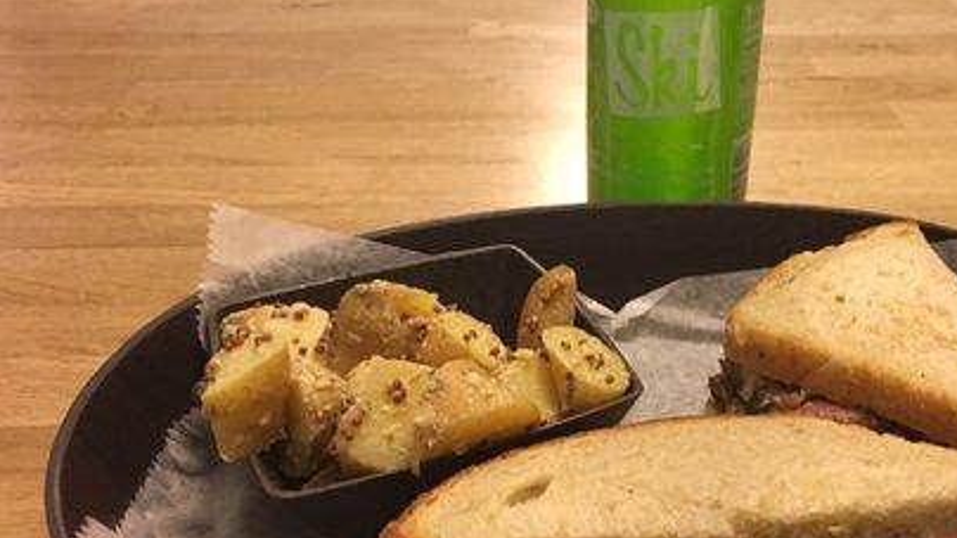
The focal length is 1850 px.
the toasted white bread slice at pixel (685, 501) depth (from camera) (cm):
40
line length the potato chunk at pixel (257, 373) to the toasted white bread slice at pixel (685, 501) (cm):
10
